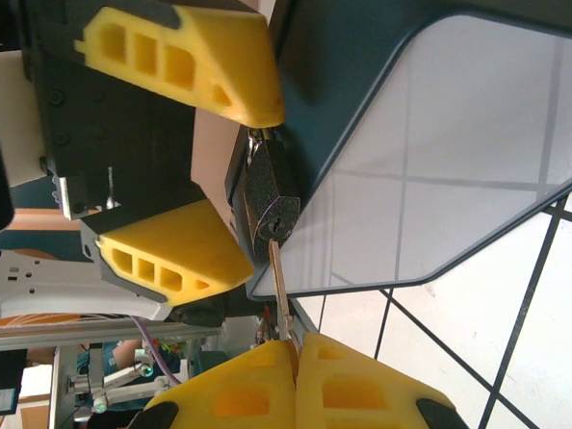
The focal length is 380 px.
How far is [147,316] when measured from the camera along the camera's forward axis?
0.481 m

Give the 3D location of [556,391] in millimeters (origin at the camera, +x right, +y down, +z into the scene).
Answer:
(121, 80, 169)

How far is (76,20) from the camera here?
0.113 metres

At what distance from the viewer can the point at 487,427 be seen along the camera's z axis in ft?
0.663

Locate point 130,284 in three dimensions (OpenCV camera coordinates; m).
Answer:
(-0.067, 0.030, 0.164)

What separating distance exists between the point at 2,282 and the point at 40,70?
1.169 feet

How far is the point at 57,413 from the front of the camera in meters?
0.903

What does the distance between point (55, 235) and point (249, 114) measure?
761mm

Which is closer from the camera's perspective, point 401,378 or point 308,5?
point 401,378

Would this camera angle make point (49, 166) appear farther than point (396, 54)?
Yes

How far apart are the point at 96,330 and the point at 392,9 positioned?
84.8 cm

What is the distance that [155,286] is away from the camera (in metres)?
0.157

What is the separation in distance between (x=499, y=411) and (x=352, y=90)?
19.1 cm

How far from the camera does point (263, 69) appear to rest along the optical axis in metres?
0.111

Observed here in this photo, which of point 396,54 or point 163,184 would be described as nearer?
point 396,54

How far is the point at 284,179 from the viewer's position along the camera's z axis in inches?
4.75

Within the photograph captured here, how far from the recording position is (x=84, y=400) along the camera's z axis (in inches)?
38.68

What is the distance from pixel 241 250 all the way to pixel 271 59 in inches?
3.20

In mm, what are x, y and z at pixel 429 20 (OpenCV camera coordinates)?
(30, -40, 79)

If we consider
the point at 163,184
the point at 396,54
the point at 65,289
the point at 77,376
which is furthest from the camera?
the point at 77,376

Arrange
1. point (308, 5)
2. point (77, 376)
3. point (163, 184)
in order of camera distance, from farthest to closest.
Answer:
point (77, 376), point (163, 184), point (308, 5)

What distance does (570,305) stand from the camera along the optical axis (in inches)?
6.45

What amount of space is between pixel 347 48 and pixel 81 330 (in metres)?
0.832
